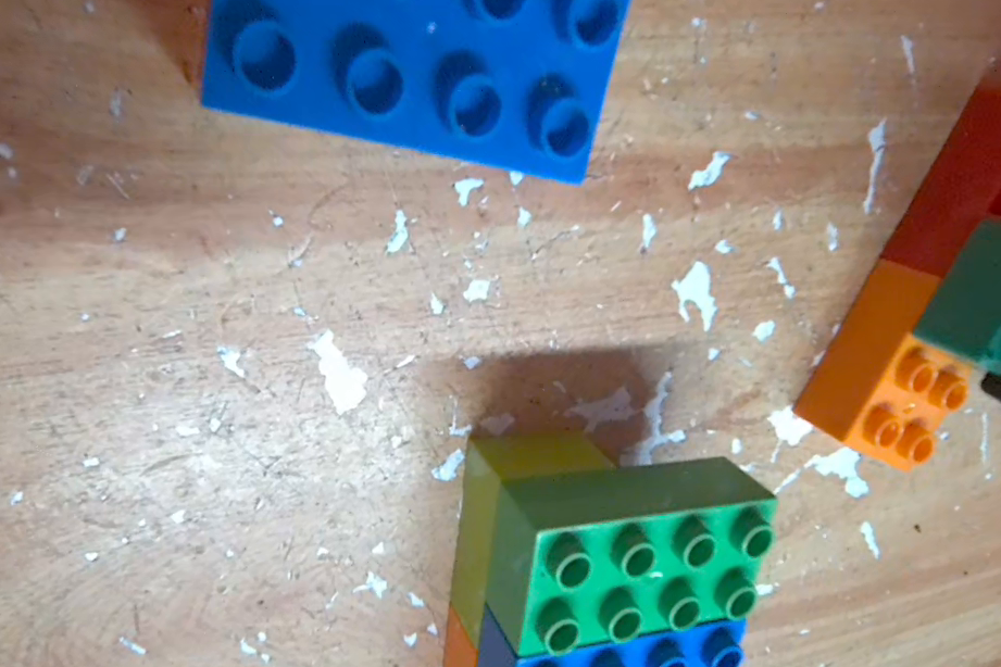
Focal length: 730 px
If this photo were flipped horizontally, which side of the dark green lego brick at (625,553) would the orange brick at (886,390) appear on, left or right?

left

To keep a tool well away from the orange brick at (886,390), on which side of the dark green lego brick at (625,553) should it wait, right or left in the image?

left

